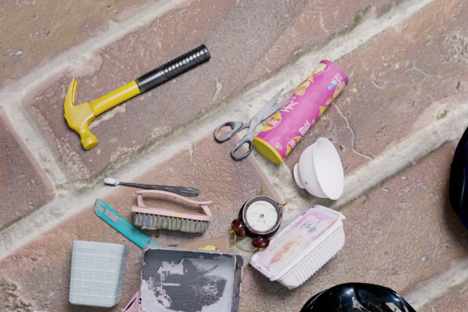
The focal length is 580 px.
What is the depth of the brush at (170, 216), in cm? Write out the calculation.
Edge pixels: (131, 208), (211, 214)
Physical span across the line of sight ≈ 14.9 cm
Apparent span = √((211 − 131)² + (214 − 208)²) = 80 px
Depth = focal length × physical span ÷ apparent span = 580 × 14.9 ÷ 80 = 108.0 cm
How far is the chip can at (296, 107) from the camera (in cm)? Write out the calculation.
Edge pixels: (340, 68), (262, 156)
Physical span across the line of sight ≈ 22.4 cm
Apparent span = √((340 − 262)² + (156 − 68)²) = 118 px
Depth = focal length × physical span ÷ apparent span = 580 × 22.4 ÷ 118 = 110.1 cm
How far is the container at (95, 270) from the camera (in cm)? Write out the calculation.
Edge pixels: (98, 242), (98, 307)
Physical span across the line of sight ≈ 11.6 cm
Apparent span = 307 − 242 = 65 px
Depth = focal length × physical span ÷ apparent span = 580 × 11.6 ÷ 65 = 103.5 cm
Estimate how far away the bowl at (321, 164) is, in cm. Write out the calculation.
Edge pixels: (323, 137), (323, 198)
Physical span across the line of sight ≈ 11.5 cm
Apparent span = 198 − 137 = 61 px
Depth = focal length × physical span ÷ apparent span = 580 × 11.5 ÷ 61 = 109.3 cm
